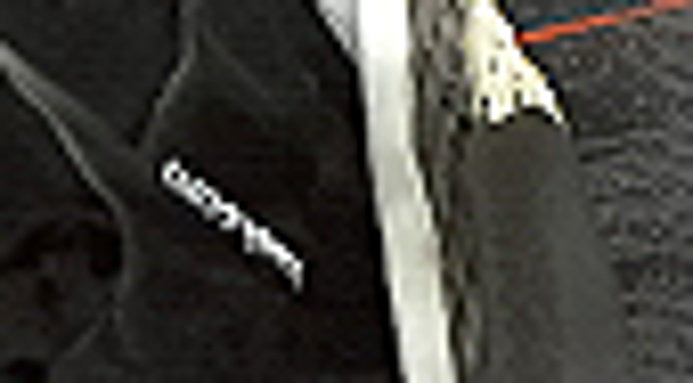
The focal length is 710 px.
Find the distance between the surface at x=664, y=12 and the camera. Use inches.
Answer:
11.0 in
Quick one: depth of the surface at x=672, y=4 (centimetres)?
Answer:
28.0 cm
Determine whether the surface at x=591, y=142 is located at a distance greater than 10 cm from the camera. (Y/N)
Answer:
Y
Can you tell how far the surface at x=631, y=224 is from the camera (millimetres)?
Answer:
270 mm
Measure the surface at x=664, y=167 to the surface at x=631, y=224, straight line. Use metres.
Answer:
0.025 m
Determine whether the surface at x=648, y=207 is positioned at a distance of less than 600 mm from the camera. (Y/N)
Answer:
Y
